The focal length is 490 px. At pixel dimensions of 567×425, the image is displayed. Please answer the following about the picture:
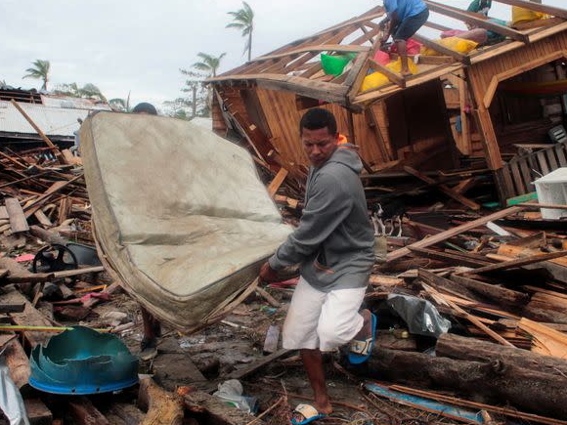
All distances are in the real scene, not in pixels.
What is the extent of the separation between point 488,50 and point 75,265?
7602mm

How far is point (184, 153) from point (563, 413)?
3204 millimetres

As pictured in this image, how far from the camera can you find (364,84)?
7.84 meters

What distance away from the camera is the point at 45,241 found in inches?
349

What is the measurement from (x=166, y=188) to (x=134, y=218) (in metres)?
0.43

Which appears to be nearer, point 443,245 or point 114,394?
point 114,394

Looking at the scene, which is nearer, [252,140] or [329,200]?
[329,200]

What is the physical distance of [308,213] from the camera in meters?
3.09

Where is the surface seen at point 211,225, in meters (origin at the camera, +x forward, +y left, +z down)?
(3.77, 0.55, 0.10)

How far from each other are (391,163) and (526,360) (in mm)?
7645

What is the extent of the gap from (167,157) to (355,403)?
7.66 feet

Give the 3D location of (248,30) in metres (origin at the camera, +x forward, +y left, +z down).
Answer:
(41.24, 2.93, -15.35)

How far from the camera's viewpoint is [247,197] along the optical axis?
13.8 feet

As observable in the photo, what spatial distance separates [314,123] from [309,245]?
2.60 feet

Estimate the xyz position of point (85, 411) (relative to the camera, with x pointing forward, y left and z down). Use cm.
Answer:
(292, 117, 118)

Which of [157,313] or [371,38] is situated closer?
[157,313]

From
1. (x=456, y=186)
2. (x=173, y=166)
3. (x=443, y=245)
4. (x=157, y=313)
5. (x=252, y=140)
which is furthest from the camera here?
(x=252, y=140)

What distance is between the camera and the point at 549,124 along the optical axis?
1183 cm

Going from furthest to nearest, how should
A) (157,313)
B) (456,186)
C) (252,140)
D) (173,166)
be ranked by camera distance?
1. (252,140)
2. (456,186)
3. (173,166)
4. (157,313)

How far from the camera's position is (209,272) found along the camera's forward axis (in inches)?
120

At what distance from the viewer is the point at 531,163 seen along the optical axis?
880 cm

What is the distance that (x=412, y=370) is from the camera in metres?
3.57

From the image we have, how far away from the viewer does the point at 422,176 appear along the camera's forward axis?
31.0 ft
